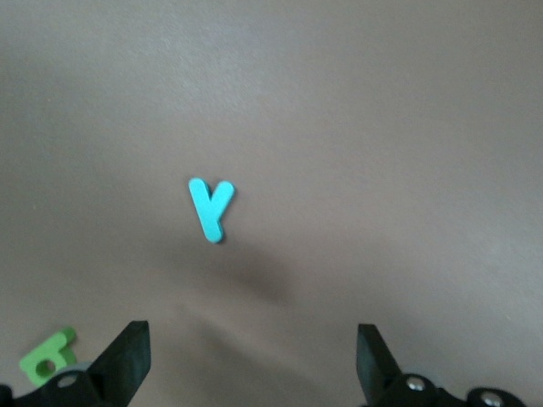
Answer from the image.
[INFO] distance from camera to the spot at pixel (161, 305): 20.2 centimeters
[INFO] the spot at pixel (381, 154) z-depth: 19.1 centimeters
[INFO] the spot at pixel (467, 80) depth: 18.6 centimeters
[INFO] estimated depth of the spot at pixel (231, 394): 20.4 centimeters
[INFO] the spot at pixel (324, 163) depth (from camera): 19.3 centimeters
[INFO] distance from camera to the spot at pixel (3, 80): 19.7 centimeters
